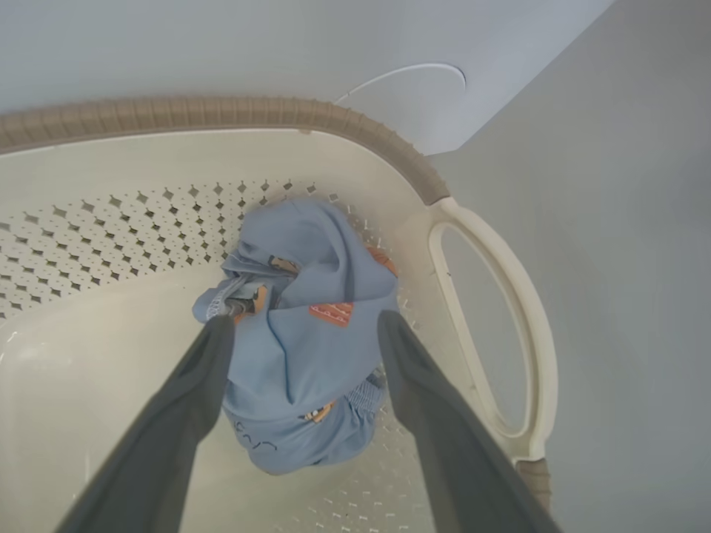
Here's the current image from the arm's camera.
Compare the depth of the spot at (486, 289) and the spot at (249, 114); which is closer to the camera?
a: the spot at (249, 114)
b: the spot at (486, 289)
a

Compare the depth of the spot at (555, 252) and the spot at (17, 232); which is closer to the camera?
a: the spot at (555, 252)
b: the spot at (17, 232)
b

Compare the depth of the spot at (448, 43) and the spot at (545, 369); which is closer to the camera?
a: the spot at (545, 369)
b: the spot at (448, 43)
a

For this image, determine the depth of the spot at (420, 205).
a: 498 mm
b: 851 mm
c: 291 mm
d: 170 mm
d

